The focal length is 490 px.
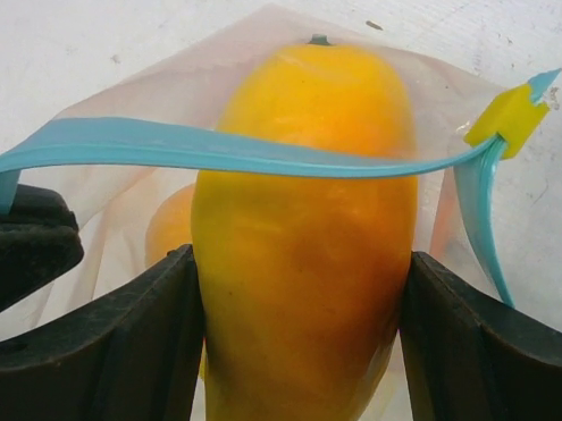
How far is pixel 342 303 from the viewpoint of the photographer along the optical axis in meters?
0.114

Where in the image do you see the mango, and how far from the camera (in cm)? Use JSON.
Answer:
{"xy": [305, 254], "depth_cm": 11.1}

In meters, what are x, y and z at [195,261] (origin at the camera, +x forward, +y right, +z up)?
(0.129, -0.022, -0.013)

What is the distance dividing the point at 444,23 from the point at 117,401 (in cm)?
31.9

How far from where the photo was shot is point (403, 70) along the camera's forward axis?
32.5 centimetres

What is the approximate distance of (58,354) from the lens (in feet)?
0.226

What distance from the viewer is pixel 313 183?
10.7cm

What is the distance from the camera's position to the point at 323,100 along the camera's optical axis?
111 millimetres

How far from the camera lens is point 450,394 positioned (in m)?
0.091

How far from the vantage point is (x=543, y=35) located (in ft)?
1.004

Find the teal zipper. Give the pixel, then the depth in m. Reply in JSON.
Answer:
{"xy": [210, 148], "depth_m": 0.093}

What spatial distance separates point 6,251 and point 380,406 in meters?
0.271

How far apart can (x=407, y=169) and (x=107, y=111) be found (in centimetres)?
31.6

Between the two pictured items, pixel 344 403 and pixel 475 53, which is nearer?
pixel 344 403

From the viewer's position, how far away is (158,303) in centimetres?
10.1

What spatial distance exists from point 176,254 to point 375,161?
0.196 ft

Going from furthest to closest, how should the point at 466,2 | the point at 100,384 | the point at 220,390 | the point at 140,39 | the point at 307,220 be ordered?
the point at 140,39, the point at 466,2, the point at 220,390, the point at 307,220, the point at 100,384

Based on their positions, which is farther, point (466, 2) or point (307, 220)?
point (466, 2)

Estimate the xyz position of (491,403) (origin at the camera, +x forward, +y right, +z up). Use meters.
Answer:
(0.071, 0.031, -0.028)
